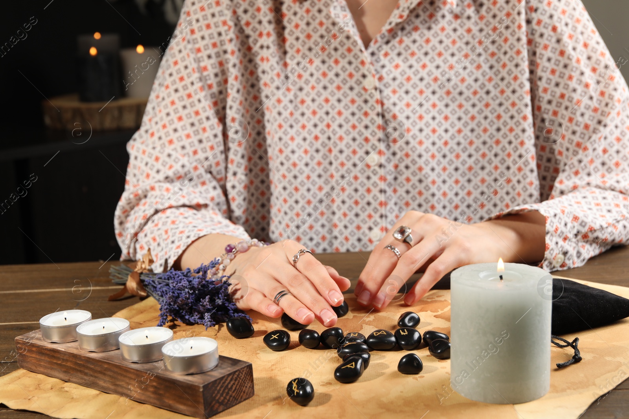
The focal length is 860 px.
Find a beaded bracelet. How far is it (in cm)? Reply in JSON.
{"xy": [231, 255], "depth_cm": 82.3}
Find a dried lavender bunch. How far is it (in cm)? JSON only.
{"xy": [190, 296], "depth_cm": 72.3}
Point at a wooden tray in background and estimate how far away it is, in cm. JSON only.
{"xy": [93, 113], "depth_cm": 162.7}
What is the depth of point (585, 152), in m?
0.949
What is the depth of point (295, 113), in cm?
105.7
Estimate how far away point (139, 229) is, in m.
0.939
